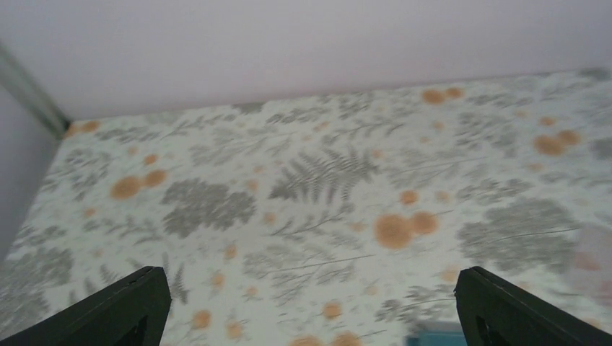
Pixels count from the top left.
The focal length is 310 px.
How far away from the viewer does pixel x=549, y=135 sit? Reply in plain English.
About 18.3 inches from the camera.
In terms of distance from the camera, by what margin does pixel x=109, y=101 exceed pixel x=119, y=207? Reply in plain English.
Estimated 4.0 inches.
Depth of pixel x=473, y=54 from the viewer? Reply in plain English.
20.0 inches.
What's the distance between pixel x=109, y=101 and pixel x=473, y=54? Reply in plain English.
roughly 23.9 inches
If you measured straight from pixel x=390, y=215 to pixel x=119, y=207 with a ruler, what would you get? Reply in plain English.
About 14.0 inches.
please estimate depth for pixel x=452, y=299
Reply in plain English.
13.1 inches from the camera.
Could you estimate how far pixel x=390, y=215 is from the camera? Reply in plain English.
Approximately 15.5 inches.
What is the depth value of pixel x=220, y=249? Reply in plain English.
About 14.7 inches from the camera.
